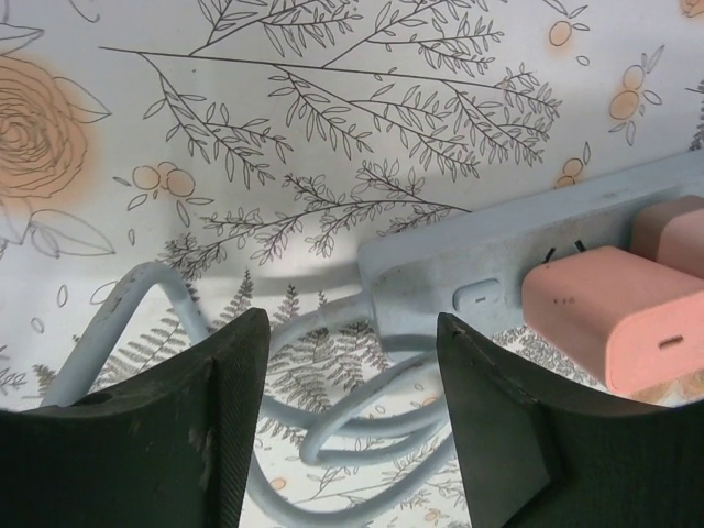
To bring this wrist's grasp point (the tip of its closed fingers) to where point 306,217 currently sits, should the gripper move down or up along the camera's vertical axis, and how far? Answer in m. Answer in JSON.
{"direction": "up", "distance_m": 0.036}

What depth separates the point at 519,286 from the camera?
0.527 feet

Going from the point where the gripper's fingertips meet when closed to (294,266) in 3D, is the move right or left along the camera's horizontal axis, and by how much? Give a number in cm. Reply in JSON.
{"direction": "left", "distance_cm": 2.2}

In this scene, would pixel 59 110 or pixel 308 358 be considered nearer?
pixel 59 110

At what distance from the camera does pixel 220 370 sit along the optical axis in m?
0.095

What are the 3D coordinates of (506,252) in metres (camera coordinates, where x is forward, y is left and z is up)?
(0.152, -0.056, 0.004)

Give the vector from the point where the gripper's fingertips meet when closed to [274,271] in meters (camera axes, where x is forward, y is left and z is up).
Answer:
(0.016, 0.029, 0.016)

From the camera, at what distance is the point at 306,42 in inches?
5.25

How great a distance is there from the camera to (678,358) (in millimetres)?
125

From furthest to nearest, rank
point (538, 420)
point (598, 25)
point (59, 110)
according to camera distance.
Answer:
1. point (598, 25)
2. point (59, 110)
3. point (538, 420)

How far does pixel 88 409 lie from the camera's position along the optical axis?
6.2 centimetres

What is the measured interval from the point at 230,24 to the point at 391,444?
0.641 ft

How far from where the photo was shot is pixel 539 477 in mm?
67

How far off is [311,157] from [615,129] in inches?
4.90

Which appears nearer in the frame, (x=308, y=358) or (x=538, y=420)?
(x=538, y=420)

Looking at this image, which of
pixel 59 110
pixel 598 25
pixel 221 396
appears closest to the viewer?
pixel 221 396

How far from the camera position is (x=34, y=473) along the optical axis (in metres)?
0.045

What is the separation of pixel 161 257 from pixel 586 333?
0.463ft

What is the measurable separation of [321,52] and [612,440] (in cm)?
12.9

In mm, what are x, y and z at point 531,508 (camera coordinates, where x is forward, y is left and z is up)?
(72, -31, -41)

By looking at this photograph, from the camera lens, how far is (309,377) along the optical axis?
0.193 meters

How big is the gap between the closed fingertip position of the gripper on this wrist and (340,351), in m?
0.046

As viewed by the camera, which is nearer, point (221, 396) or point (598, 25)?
point (221, 396)

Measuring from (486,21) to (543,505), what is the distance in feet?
0.466

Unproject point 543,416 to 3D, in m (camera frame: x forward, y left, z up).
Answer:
(0.066, -0.030, -0.023)

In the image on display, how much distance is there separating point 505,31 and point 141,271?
14.9 centimetres

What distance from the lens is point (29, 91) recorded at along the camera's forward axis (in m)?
0.123
